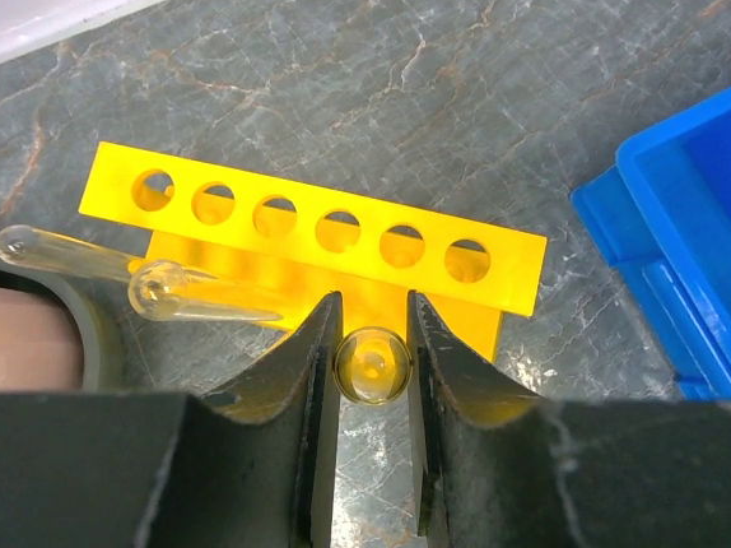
Input: Do I correct left or right to get aligned with the blue bin at [684, 216]?
Output: The side of the gripper that the blue bin at [684, 216] is on is the right.
Input: Would moving the gripper 60 millimeters in its pointing direction leave it still before the blue bin at [684, 216]? Reply YES or NO.
Output: YES
